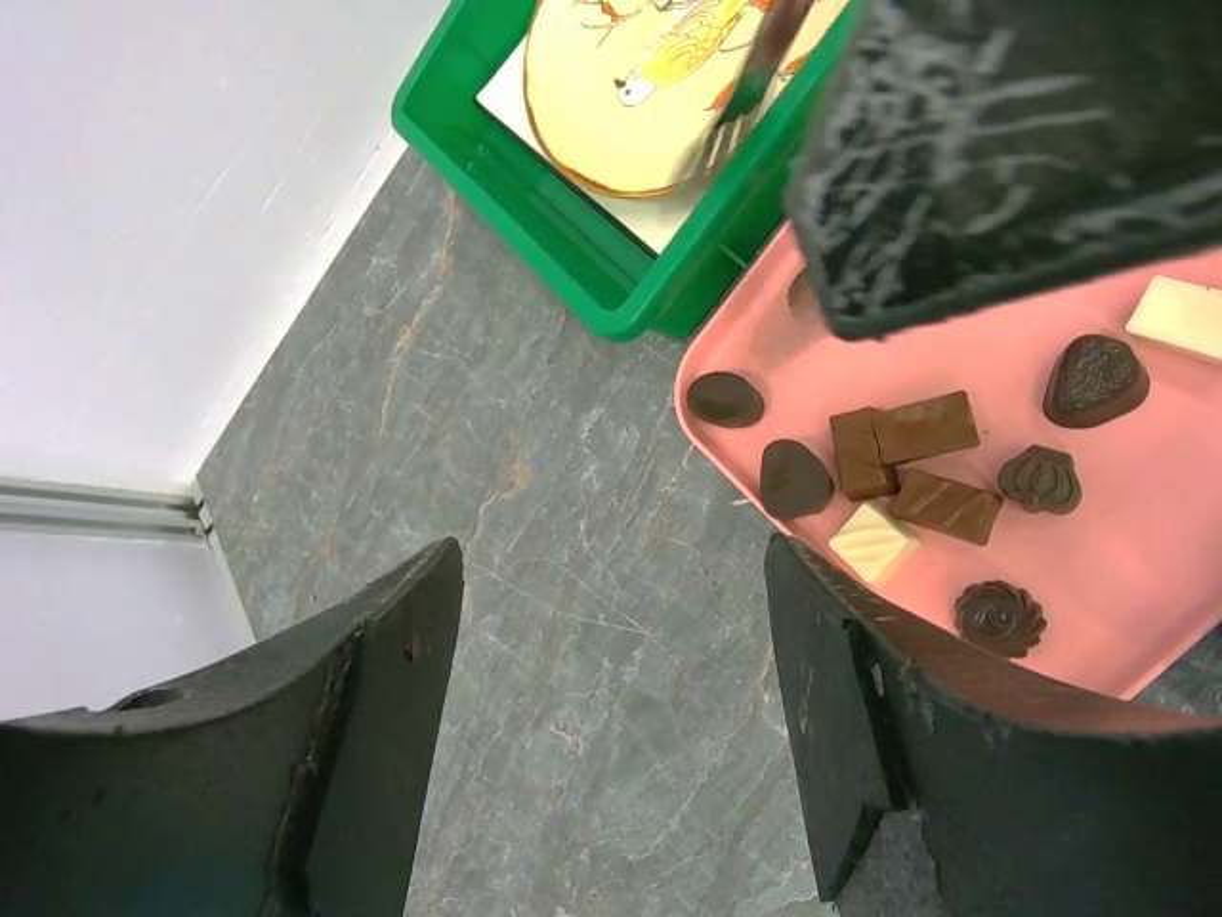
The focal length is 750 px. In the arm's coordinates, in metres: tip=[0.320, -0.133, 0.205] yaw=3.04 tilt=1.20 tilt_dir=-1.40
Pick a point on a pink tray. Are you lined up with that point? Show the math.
Pink tray: at (1121, 572)
Where the gripper would land if lowered vertically: (889, 596)
Error right in the image ≈ 0.080 m
Error up in the image ≈ 0.005 m
Image right, in the arm's axes = (cos(yaw), sin(yaw)) = (cos(3.04), sin(3.04)) = (-0.995, 0.101)
Image up, in the arm's axes = (-sin(yaw), cos(yaw)) = (-0.101, -0.995)
Move = error right · image right + error up · image up = 0.080 · (-0.995, 0.101) + 0.005 · (-0.101, -0.995) = (-0.080, 0.003) m
Target = tip + move = (0.320, -0.133) + (-0.080, 0.003) = (0.240, -0.130) m
Distance to move = √((-0.080)² + 0.003²) = 0.080 m
Lined up (within 0.02 m)? 0.080 ≥ 0.02, so no
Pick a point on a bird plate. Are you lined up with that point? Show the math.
Bird plate: at (631, 77)
Where the gripper would land if lowered vertically: (889, 596)
Error right in the image ≈ -0.099 m
Error up in the image ≈ 0.270 m
Image right, in the arm's axes = (cos(yaw), sin(yaw)) = (cos(3.04), sin(3.04)) = (-0.995, 0.101)
Image up, in the arm's axes = (-sin(yaw), cos(yaw)) = (-0.101, -0.995)
Move = error right · image right + error up · image up = -0.099 · (-0.995, 0.101) + 0.270 · (-0.101, -0.995) = (0.071, -0.279) m
Target = tip + move = (0.320, -0.133) + (0.071, -0.279) = (0.391, -0.412) m
Distance to move = √(0.071² + (-0.279)²) = 0.288 m
Lined up (within 0.02 m)? 0.288 ≥ 0.02, so no
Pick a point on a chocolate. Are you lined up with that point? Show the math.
Chocolate: at (1100, 381)
Where the gripper would land if lowered vertically: (889, 596)
Error right in the image ≈ 0.082 m
Error up in the image ≈ 0.069 m
Image right, in the arm's axes = (cos(yaw), sin(yaw)) = (cos(3.04), sin(3.04)) = (-0.995, 0.101)
Image up, in the arm's axes = (-sin(yaw), cos(yaw)) = (-0.101, -0.995)
Move = error right · image right + error up · image up = 0.082 · (-0.995, 0.101) + 0.069 · (-0.101, -0.995) = (-0.089, -0.060) m
Target = tip + move = (0.320, -0.133) + (-0.089, -0.060) = (0.231, -0.193) m
Distance to move = √((-0.089)² + (-0.060)²) = 0.107 m
Lined up (within 0.02 m)? 0.107 ≥ 0.02, so no
